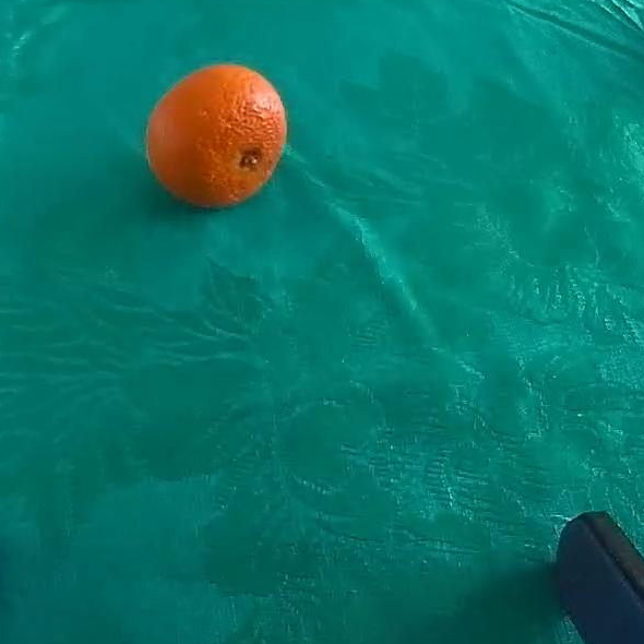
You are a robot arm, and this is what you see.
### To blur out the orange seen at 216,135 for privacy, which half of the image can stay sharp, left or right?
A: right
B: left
A

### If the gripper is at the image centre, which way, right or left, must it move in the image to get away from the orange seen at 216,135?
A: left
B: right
B

